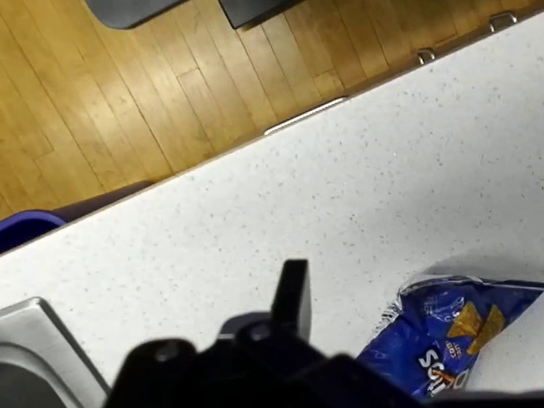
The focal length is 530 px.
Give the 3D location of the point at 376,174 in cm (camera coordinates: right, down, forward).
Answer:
(8.7, -2.5, 43.4)

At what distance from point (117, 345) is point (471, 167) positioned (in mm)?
351

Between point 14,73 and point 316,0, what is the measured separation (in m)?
0.727

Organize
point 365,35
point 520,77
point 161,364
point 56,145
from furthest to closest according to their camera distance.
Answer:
point 56,145, point 365,35, point 520,77, point 161,364

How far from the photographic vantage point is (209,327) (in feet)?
1.599

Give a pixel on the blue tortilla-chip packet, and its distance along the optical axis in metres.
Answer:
(445, 335), 0.399 metres

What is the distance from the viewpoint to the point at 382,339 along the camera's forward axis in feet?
1.383

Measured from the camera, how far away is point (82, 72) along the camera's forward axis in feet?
4.361

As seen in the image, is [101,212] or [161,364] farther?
[101,212]

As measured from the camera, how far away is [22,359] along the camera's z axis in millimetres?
513

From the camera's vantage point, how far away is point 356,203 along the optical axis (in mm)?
442

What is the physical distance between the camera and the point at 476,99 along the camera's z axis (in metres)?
0.409

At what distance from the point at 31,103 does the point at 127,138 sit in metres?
0.229

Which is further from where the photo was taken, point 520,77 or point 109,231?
point 109,231

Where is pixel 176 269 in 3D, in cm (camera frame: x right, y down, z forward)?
(-8.1, 5.8, 47.6)

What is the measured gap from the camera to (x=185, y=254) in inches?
18.55

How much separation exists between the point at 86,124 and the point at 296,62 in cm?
52.8

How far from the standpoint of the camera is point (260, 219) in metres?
0.455
